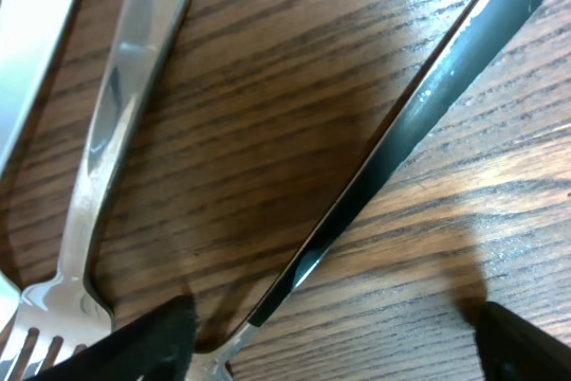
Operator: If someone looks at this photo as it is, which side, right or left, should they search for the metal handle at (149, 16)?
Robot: left
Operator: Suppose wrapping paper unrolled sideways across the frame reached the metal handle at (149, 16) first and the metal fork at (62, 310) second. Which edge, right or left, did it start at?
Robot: right
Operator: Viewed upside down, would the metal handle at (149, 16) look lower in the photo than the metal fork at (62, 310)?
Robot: yes
